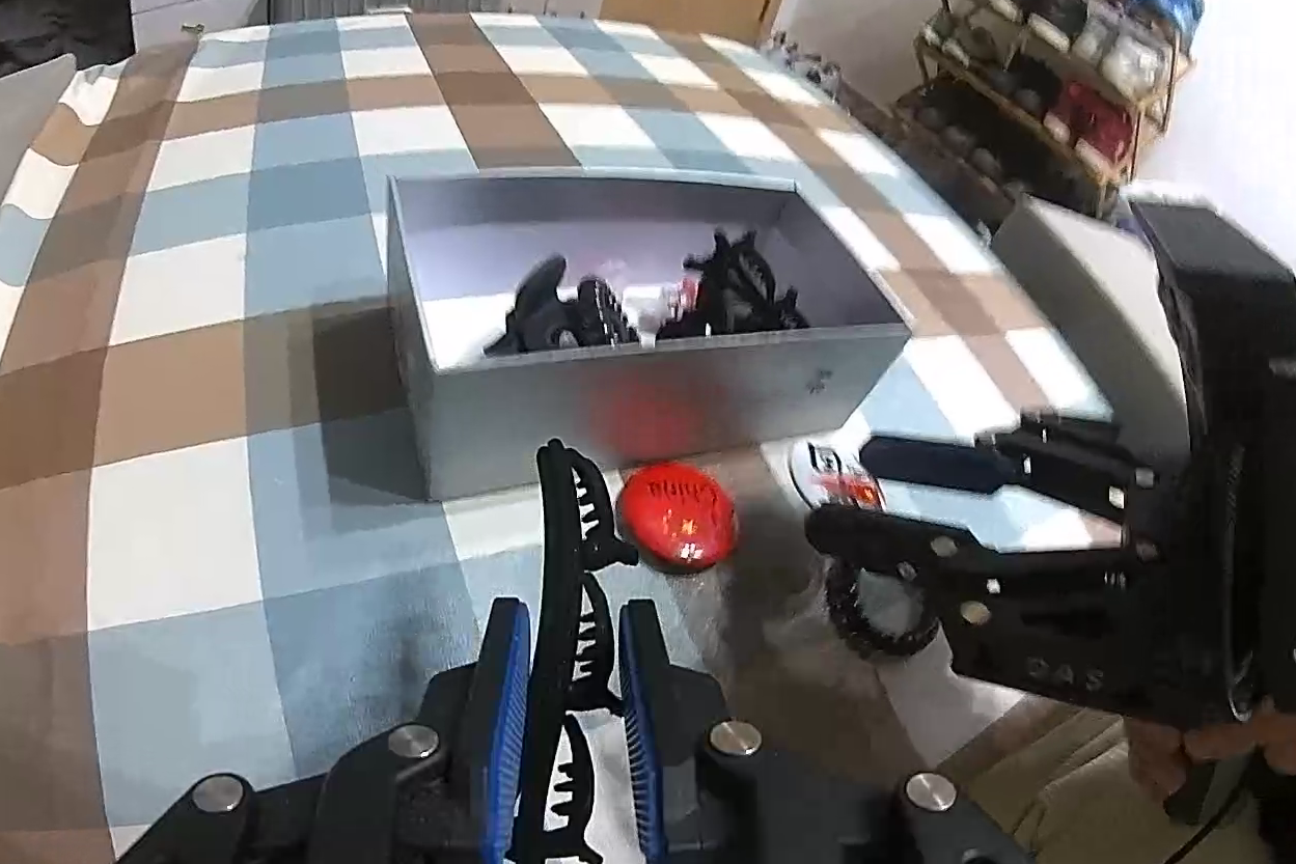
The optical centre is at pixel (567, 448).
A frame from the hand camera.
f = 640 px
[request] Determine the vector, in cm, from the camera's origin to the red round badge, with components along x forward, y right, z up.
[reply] (21.4, 3.5, -1.7)
